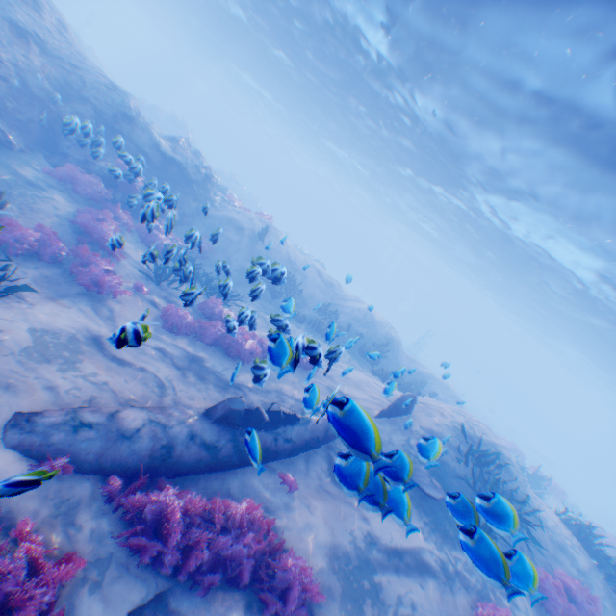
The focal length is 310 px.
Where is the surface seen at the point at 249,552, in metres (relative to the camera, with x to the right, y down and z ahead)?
(-0.97, 4.08, 5.13)

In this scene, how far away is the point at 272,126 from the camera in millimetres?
51969

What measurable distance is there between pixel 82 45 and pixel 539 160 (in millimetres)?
34518

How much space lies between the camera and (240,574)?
491 cm

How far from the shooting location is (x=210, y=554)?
467cm

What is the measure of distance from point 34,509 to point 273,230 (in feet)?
54.1

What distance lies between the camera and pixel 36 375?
18.3 ft

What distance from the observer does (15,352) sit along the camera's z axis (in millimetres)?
5734

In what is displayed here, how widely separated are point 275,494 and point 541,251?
855 inches

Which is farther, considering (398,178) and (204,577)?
(398,178)

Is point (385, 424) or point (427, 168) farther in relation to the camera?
point (427, 168)

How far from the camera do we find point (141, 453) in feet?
17.6

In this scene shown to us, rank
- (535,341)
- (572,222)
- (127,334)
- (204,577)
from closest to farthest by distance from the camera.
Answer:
1. (127,334)
2. (204,577)
3. (572,222)
4. (535,341)

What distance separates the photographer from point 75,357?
643 cm

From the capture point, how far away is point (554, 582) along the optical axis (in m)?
8.04

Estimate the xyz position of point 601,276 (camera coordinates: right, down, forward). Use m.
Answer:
(16.19, -1.73, 17.02)

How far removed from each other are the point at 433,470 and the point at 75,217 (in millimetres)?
13656

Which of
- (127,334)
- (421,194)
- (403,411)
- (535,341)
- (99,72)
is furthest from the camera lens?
(535,341)

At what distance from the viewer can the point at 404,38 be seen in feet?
39.4

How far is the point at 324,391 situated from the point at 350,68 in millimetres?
17407

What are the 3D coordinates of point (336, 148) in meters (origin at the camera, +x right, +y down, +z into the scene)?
(3.16, -17.75, 34.31)

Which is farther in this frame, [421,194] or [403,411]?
[421,194]

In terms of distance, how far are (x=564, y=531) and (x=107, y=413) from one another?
1466cm
